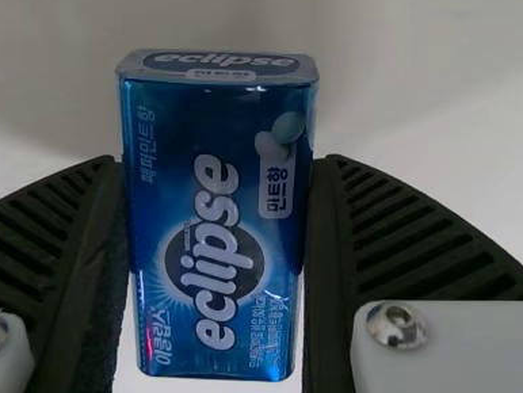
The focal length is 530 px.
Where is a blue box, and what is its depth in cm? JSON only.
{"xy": [217, 122], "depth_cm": 10.4}
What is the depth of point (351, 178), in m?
0.11
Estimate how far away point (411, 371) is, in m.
0.06
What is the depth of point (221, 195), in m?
0.11
